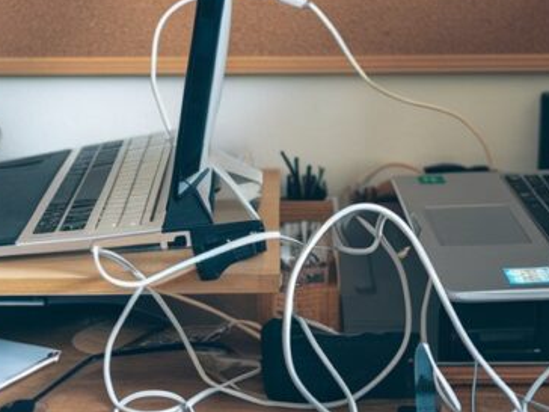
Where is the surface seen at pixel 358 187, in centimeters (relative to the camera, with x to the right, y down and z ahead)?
(11, -2, 168)

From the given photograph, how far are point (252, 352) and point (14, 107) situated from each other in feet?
1.64

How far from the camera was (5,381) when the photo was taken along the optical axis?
133 centimetres

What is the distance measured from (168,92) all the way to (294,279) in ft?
1.70

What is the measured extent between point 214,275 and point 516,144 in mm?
569

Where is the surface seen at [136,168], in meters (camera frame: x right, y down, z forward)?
(-0.16, -0.04, 1.49)

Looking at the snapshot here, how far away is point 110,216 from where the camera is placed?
53.0 inches

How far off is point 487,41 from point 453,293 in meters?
0.50

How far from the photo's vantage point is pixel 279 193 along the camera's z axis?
1.59 metres

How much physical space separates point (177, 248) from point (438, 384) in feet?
1.02

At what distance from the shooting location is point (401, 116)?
1.67m

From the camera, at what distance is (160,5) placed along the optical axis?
5.30 ft

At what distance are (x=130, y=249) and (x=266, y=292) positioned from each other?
0.50ft

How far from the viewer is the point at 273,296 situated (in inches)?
53.2

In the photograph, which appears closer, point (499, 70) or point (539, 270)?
point (539, 270)

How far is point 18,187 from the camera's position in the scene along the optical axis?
58.4 inches

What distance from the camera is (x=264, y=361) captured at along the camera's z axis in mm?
1268

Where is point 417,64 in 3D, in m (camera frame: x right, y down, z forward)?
(0.19, -0.18, 1.63)

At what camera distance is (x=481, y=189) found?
5.08 feet

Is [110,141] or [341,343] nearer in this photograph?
[341,343]
